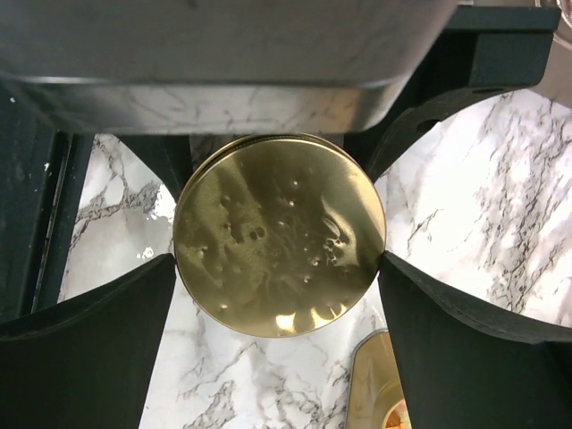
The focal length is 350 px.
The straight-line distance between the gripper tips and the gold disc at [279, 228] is 1 inch.
